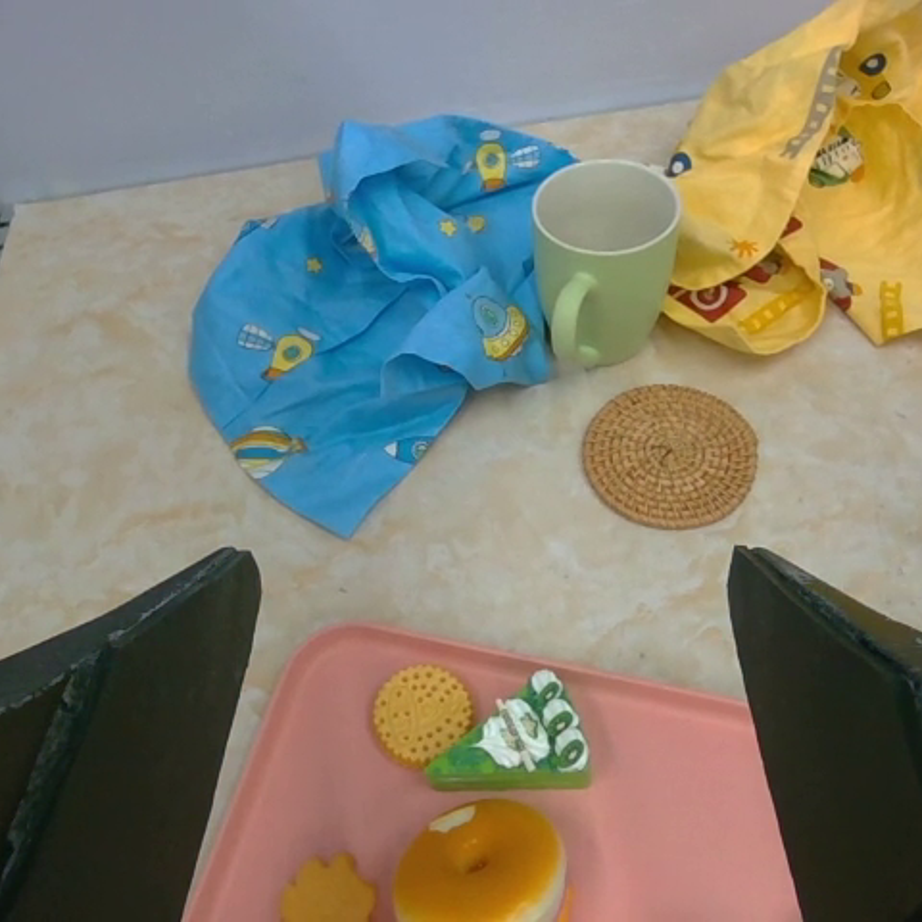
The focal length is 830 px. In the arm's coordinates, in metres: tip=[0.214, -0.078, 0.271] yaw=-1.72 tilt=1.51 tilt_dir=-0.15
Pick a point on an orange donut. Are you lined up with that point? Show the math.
Orange donut: pixel (485, 859)
Going straight down, the gripper lands at: (531, 840)
Gap right in the picture ≈ -0.018 m
Gap up in the picture ≈ -0.006 m
Picture right, in the arm's axes = (cos(yaw), sin(yaw)) = (cos(-1.72), sin(-1.72)) = (-0.149, -0.989)
Picture up, in the arm's axes = (-sin(yaw), cos(yaw)) = (0.989, -0.149)
Move = gap right * picture right + gap up * picture up = -0.018 * (-0.149, -0.989) + (-0.006) * (0.989, -0.149) = (-0.003, 0.019) m
New position = tip + move = (0.214, -0.078) + (-0.003, 0.019) = (0.211, -0.059) m
Distance to move = sqrt((-0.003)^2 + 0.019^2) = 0.019 m
Lined up (within 0.02 m)? 0.019 < 0.02, so yes
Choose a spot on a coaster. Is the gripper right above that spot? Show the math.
Coaster: pixel (671, 446)
Going straight down, the gripper lands at: (531, 840)
Gap right in the picture ≈ 0.086 m
Gap up in the picture ≈ 0.216 m
Picture right, in the arm's axes = (cos(yaw), sin(yaw)) = (cos(-1.72), sin(-1.72)) = (-0.149, -0.989)
Picture up, in the arm's axes = (-sin(yaw), cos(yaw)) = (0.989, -0.149)
Move = gap right * picture right + gap up * picture up = 0.086 * (-0.149, -0.989) + 0.216 * (0.989, -0.149) = (0.201, -0.117) m
New position = tip + move = (0.214, -0.078) + (0.201, -0.117) = (0.415, -0.195) m
Distance to move = sqrt(0.201^2 + (-0.117)^2) = 0.233 m
Lined up (within 0.02 m)? 0.233 >= 0.02, so no
